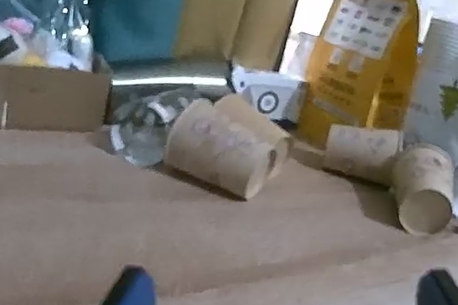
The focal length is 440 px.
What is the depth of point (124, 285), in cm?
10.7
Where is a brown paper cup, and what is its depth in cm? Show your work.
Pixel: (211, 148)
Endpoints: (203, 181), (236, 123)
Span in pixels = sqrt((236 - 203)**2 + (181 - 123)**2) = 67 px
Actual span ~ 5.8 cm
Depth = focal length * actual span / span in pixels = 440 * 5.8 / 67 = 38.1 cm
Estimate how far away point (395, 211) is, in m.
0.453
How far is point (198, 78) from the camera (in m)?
0.497
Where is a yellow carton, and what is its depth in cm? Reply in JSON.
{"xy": [363, 60], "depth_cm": 53.8}
